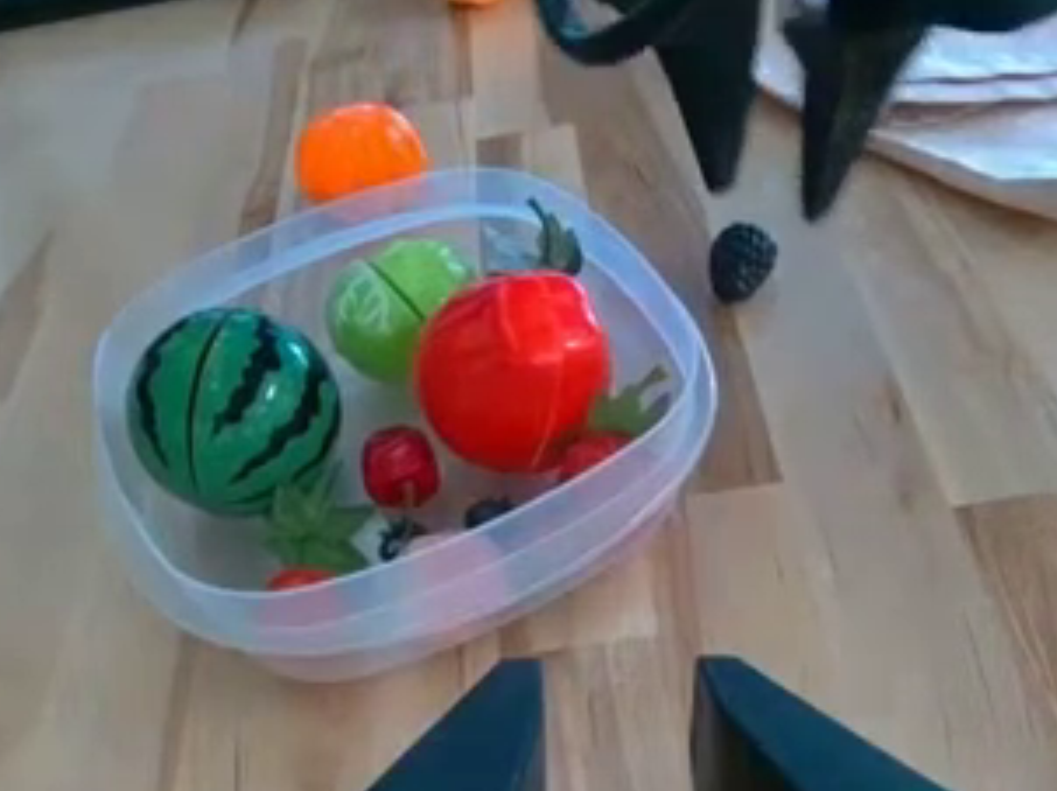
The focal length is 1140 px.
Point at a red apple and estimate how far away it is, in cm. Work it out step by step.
Location: (512, 365)
Edges: (448, 444), (582, 287)
Size in pixels = √((582 − 448)² + (444 − 287)²) = 206 px
Real size ≈ 5.7 cm
Depth = focal length × real size ÷ size in pixels = 1140 × 5.7 ÷ 206 = 31.5 cm
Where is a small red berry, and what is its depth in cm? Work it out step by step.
Location: (400, 463)
Edges: (386, 428), (412, 508)
Size in pixels = √((412 − 386)² + (508 − 428)²) = 84 px
Real size ≈ 2.4 cm
Depth = focal length × real size ÷ size in pixels = 1140 × 2.4 ÷ 84 = 32.6 cm
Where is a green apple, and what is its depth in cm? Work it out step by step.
Location: (400, 295)
Edges: (357, 366), (424, 239)
Size in pixels = √((424 − 357)² + (366 − 239)²) = 144 px
Real size ≈ 4.4 cm
Depth = focal length × real size ÷ size in pixels = 1140 × 4.4 ÷ 144 = 34.8 cm
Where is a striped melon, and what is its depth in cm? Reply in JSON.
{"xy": [236, 397], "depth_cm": 30.3}
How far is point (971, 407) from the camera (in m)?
0.341
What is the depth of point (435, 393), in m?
0.313
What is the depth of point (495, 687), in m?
0.098
